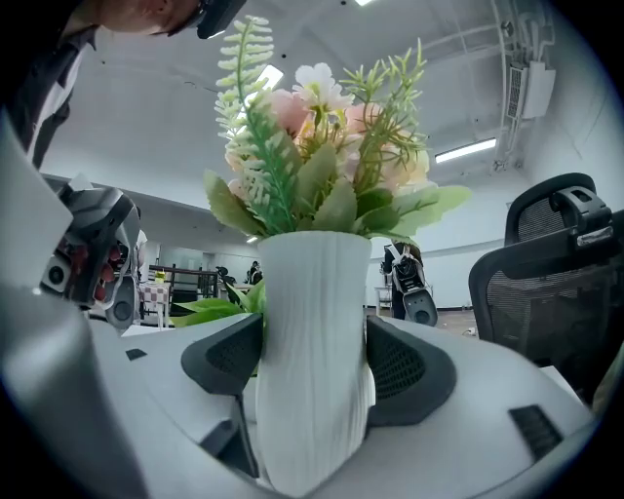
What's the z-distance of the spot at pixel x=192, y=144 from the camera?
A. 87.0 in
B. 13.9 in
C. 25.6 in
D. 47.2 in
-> A.
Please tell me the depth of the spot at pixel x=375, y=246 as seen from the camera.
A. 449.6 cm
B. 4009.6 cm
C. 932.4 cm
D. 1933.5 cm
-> A.
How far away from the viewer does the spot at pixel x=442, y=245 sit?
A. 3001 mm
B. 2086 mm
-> A.
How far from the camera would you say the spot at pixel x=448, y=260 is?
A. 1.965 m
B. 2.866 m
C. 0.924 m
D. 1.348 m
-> B.
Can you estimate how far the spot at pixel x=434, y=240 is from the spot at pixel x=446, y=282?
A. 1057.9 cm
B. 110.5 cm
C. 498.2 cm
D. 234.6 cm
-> B.
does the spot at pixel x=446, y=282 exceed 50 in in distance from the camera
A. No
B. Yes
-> B.
